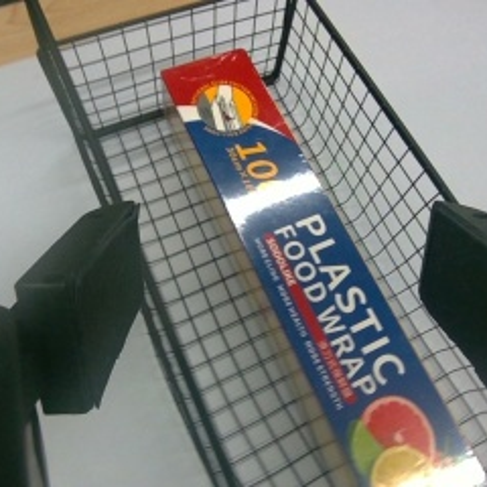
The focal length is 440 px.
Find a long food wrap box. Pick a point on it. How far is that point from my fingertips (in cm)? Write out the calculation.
Where the fingertips would meet: pixel (273, 224), depth ≈ 10.8 cm
Long food wrap box: pixel (384, 406), depth ≈ 18.8 cm
Ahead = object depth - fingertip depth = 18.8 - 10.8 = 8.0 cm
Right of the fingertips ≈ 5.1 cm
Down from the fingertips ≈ 7.5 cm
Distance = √(ahead² + right² + down²) = √(8.0² + 5.1² + 7.5²) = 12.1 cm
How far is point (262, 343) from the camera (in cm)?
24.8
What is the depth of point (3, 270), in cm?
24.9
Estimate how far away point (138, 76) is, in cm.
30.7
